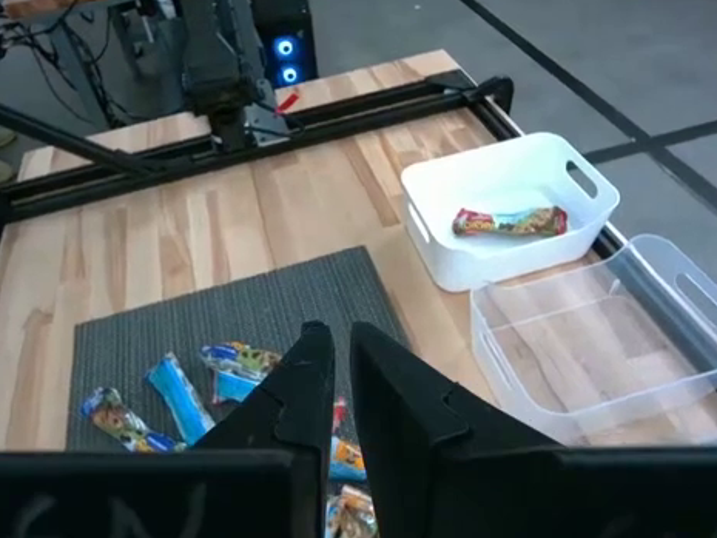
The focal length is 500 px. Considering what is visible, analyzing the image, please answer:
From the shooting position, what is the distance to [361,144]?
749 millimetres

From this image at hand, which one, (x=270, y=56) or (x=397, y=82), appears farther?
(x=270, y=56)

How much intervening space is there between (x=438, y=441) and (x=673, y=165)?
2260 millimetres

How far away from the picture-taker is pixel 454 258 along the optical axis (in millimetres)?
516

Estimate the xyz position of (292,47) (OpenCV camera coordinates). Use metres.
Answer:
(-0.271, -0.896, 1.989)

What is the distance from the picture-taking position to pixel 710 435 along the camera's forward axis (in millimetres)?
452

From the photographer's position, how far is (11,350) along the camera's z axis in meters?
0.54

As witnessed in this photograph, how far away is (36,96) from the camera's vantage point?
209.9cm

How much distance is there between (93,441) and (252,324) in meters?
0.20

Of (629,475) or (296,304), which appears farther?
(296,304)

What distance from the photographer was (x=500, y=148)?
597 millimetres

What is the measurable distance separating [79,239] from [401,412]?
2.304 ft

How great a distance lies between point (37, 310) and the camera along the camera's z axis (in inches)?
22.58

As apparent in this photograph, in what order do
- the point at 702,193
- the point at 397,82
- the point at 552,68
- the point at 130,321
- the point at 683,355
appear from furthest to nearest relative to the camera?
1. the point at 552,68
2. the point at 702,193
3. the point at 397,82
4. the point at 130,321
5. the point at 683,355

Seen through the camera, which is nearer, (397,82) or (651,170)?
(397,82)

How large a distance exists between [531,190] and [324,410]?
24.30 inches

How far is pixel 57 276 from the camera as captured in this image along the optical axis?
60.9 centimetres

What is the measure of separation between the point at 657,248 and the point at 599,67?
2314mm

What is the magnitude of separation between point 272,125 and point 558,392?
0.52 m

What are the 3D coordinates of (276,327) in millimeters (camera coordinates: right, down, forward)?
(-90, 63, 542)

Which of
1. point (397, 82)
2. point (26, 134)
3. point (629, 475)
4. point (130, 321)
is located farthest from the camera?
point (397, 82)

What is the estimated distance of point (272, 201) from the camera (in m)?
0.68

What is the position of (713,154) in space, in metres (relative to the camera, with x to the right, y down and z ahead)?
(1.303, -0.424, 1.995)
